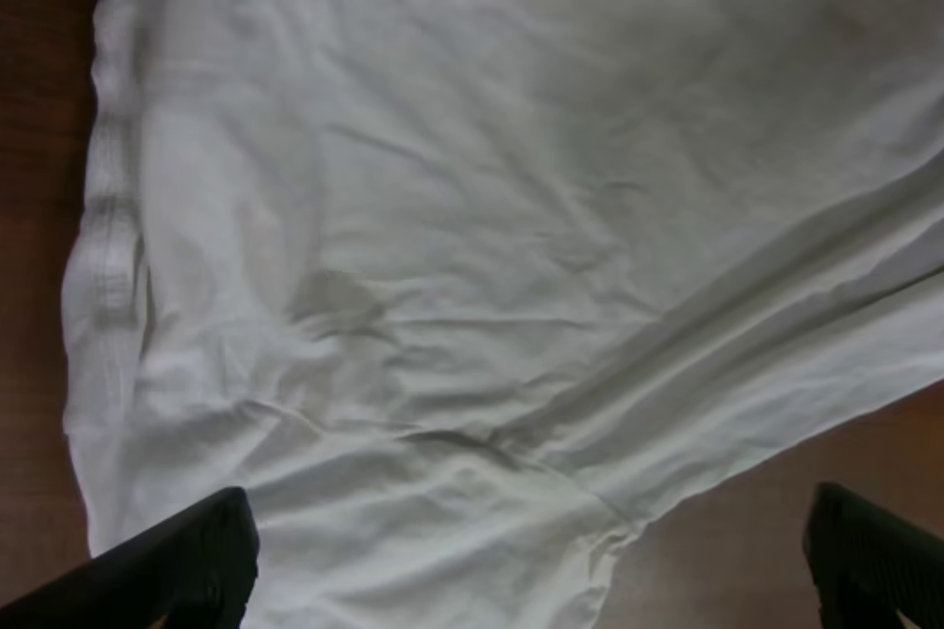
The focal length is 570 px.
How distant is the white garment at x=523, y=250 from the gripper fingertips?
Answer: 6.1 in
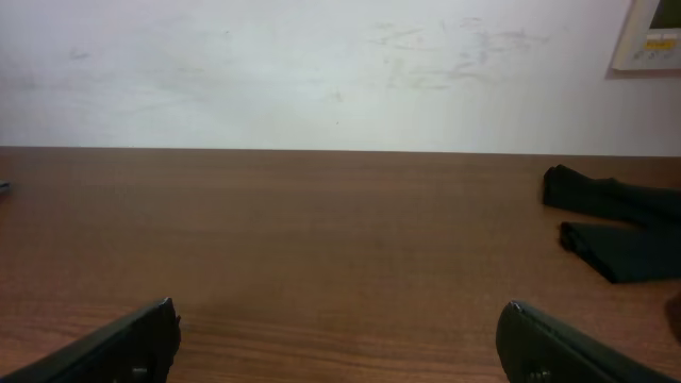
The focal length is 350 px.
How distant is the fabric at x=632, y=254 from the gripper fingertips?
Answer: 15.8 in
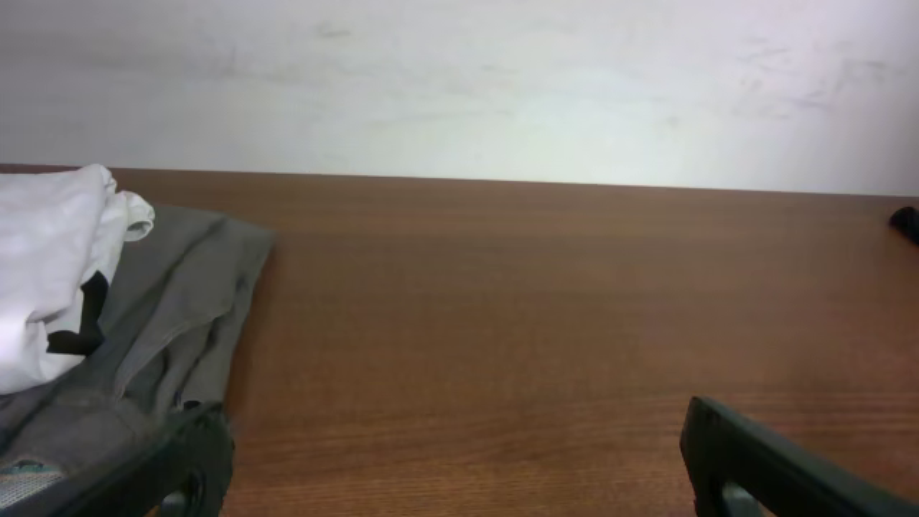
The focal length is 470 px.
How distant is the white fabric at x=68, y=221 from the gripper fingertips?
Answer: 12.8 in
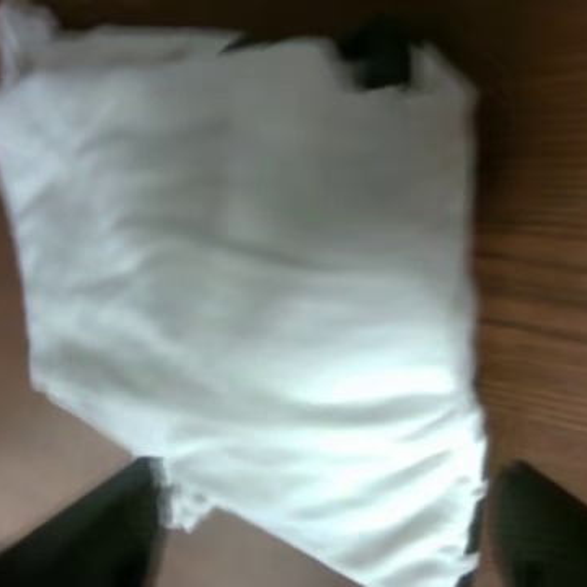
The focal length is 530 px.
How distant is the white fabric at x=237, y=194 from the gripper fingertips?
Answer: 3.3 in
